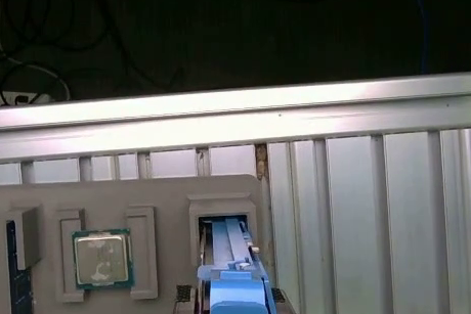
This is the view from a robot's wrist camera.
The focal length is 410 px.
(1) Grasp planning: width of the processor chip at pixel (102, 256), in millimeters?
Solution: Something like 34 millimeters.
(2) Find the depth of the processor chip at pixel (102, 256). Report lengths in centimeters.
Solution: The camera is 25.5 centimeters from the processor chip at pixel (102, 256).
